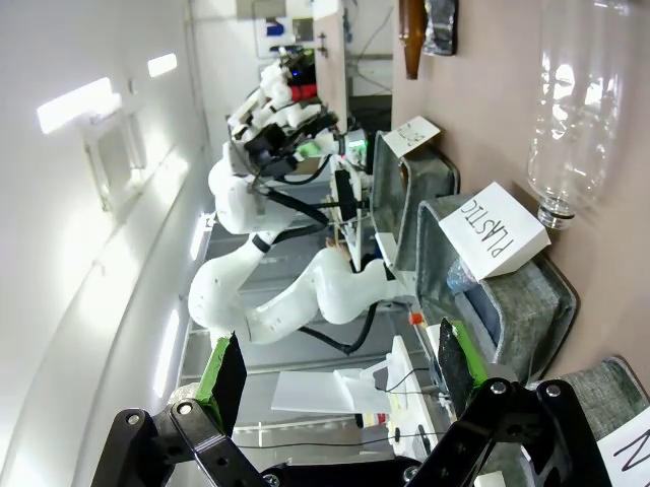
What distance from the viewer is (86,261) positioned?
216.5 cm

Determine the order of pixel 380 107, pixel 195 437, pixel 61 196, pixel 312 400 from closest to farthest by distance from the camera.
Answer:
pixel 195 437 → pixel 312 400 → pixel 61 196 → pixel 380 107

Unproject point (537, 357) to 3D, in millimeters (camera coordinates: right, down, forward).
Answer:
(249, 125, 372)

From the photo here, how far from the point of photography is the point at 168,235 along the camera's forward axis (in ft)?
12.20

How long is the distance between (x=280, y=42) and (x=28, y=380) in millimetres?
5711

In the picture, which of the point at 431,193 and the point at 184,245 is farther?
the point at 184,245

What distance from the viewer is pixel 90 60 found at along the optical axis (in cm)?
223.9

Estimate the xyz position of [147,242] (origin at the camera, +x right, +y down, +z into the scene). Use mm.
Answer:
(-1663, -78, 3203)

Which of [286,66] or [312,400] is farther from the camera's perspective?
[286,66]

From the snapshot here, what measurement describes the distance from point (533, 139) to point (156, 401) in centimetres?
326.6

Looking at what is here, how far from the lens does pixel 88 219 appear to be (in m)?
2.24

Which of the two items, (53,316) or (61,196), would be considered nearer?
(53,316)

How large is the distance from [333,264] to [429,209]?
472 millimetres

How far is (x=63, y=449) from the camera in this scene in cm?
151.1

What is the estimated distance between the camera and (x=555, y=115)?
34.0cm

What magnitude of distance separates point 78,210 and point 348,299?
214.2 cm

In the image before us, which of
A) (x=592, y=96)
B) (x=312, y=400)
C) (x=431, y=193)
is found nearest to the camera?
(x=592, y=96)

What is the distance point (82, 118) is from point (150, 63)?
1.75 metres

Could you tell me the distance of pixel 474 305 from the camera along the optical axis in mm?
599

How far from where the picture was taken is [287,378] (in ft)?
4.47

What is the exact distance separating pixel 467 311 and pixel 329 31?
6.148 feet

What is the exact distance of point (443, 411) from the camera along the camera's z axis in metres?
1.06

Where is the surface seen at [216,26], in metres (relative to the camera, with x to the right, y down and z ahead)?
(-1.721, -3.568, 4.955)
